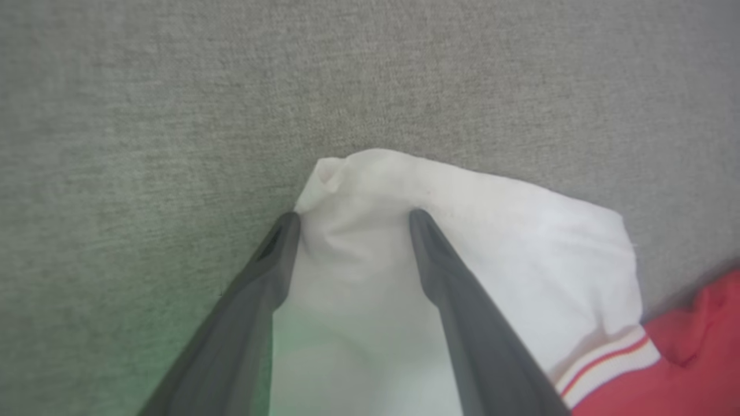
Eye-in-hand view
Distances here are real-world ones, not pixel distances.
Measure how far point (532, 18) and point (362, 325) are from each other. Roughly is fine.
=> 14 cm
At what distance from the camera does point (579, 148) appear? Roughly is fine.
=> 12 cm
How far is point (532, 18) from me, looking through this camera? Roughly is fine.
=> 12 cm
